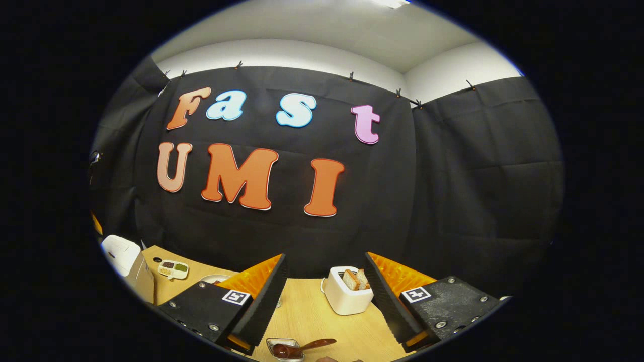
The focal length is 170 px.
Input: Point to the toaster.
Output: [347, 296]
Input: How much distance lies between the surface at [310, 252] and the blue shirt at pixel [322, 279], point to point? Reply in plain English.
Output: I can't tell, because I don't see any blue shirt.
Input: Say the depth of the surface at [343, 190]. Reply in plain English.
Output: The picture puts the surface at [343, 190] at a depth of 0.793 m.
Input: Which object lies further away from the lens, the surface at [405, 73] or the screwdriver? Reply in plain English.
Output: I can't tell, because I don't see any screwdriver.
Input: Camera distance of the surface at [340, 149]? Reply in plain English.
Output: Along the camera's viewing axis, the surface at [340, 149] is 0.801 m out.
